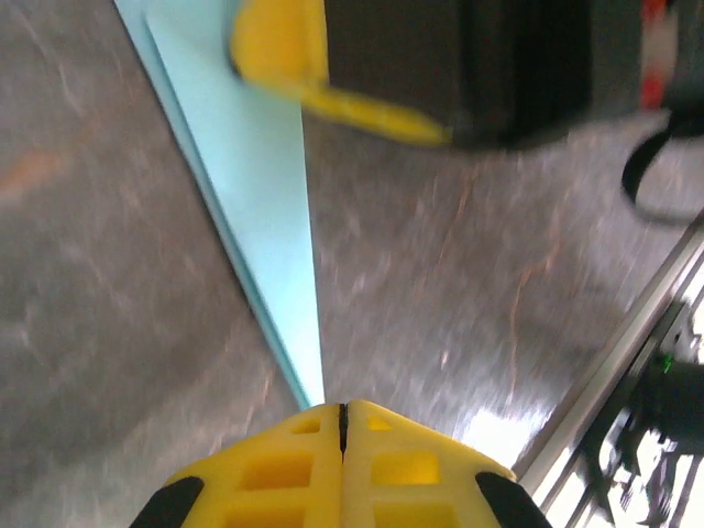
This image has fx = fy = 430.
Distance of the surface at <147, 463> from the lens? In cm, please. 11.2 cm.
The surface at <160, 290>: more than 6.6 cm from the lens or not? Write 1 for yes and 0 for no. 1
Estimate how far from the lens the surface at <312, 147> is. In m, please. 0.145 m.
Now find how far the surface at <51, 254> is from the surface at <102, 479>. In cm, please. 5.6 cm.
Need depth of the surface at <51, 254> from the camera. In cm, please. 10.0 cm.
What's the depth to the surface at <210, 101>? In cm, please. 12.3 cm.
